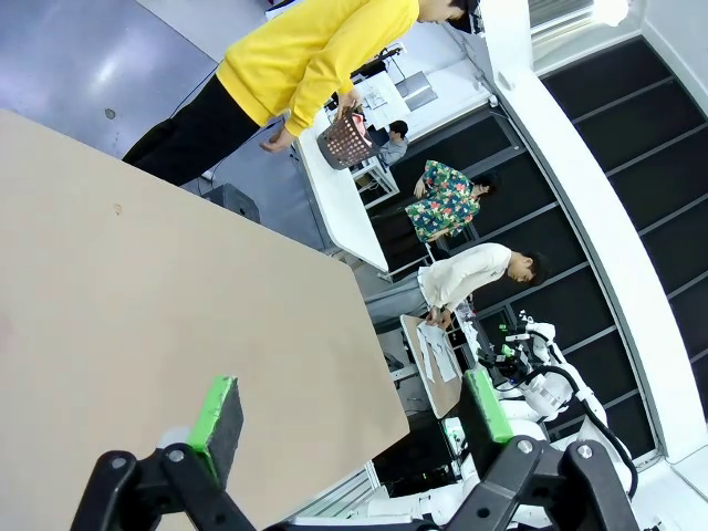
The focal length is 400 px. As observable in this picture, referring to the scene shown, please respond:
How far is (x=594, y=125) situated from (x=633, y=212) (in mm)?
1219

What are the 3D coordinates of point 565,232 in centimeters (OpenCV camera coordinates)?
(263.4, -48.6, 448.9)

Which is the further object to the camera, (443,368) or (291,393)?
(443,368)

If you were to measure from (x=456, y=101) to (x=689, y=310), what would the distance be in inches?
150.87

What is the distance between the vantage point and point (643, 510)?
2694 mm

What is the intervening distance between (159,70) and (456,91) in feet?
11.89

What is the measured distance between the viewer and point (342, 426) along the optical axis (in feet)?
2.78

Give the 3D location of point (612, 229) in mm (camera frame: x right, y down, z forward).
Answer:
(3030, -498, 4005)

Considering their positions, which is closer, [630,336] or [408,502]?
[408,502]

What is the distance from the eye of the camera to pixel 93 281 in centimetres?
43.7

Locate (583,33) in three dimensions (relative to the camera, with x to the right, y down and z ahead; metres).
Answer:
(3.015, -3.124, 3.976)

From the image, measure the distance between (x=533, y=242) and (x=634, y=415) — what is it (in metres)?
2.52

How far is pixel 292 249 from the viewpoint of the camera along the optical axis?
40.42 inches

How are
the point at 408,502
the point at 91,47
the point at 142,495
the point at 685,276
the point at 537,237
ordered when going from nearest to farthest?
the point at 142,495 → the point at 408,502 → the point at 91,47 → the point at 685,276 → the point at 537,237

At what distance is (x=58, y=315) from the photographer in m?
0.37

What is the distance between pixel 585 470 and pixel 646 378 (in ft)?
16.05

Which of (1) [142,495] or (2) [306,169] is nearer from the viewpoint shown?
(1) [142,495]

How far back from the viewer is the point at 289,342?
0.81m

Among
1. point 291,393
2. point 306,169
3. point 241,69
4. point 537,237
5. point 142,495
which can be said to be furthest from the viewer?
point 537,237

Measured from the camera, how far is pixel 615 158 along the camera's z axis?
4029 mm

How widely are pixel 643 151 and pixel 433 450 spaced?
14.410ft

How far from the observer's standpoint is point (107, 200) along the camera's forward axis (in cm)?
50.8

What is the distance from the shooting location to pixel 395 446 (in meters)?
2.14
